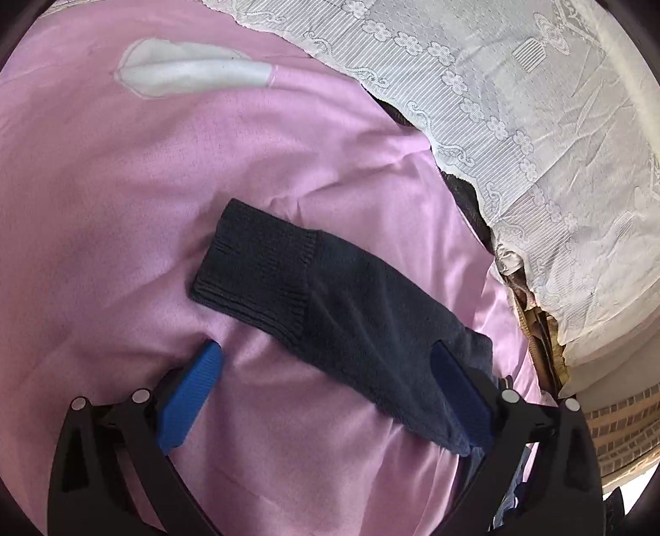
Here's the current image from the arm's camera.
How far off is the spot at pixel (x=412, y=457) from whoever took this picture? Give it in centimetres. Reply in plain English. The spot at pixel (x=412, y=457) is at a depth of 13.8 cm.
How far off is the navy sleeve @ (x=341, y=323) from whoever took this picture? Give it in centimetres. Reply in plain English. The navy sleeve @ (x=341, y=323) is at a depth of 13.3 cm.
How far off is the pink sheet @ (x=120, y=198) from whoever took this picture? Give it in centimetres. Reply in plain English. The pink sheet @ (x=120, y=198) is at a depth of 8.3 cm.
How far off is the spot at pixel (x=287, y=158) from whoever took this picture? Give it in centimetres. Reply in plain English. The spot at pixel (x=287, y=158) is at a depth of 17.2 cm.
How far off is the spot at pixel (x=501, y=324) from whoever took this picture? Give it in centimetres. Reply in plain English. The spot at pixel (x=501, y=324) is at a depth of 37.0 cm.
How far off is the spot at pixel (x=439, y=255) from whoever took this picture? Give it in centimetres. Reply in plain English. The spot at pixel (x=439, y=255) is at a depth of 30.3 cm.
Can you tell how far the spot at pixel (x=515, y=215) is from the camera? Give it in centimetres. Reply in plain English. Judging by eye, the spot at pixel (x=515, y=215) is 44.1 cm from the camera.
